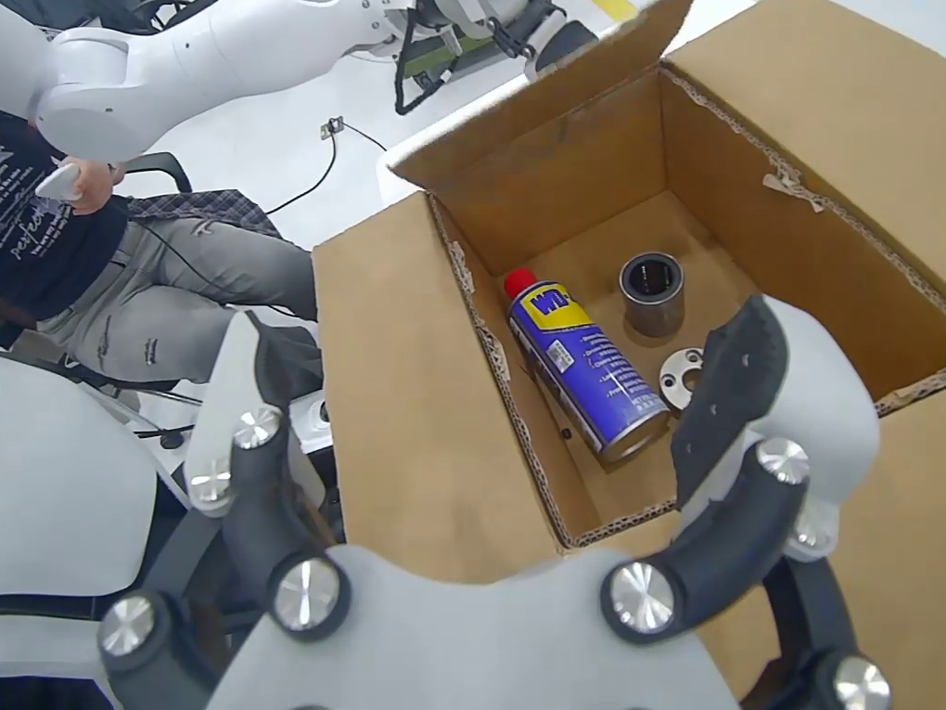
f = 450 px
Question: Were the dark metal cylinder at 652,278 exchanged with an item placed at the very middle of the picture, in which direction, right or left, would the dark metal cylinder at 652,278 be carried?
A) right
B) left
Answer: B

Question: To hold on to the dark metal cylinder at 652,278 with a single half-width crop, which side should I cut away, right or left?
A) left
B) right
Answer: A

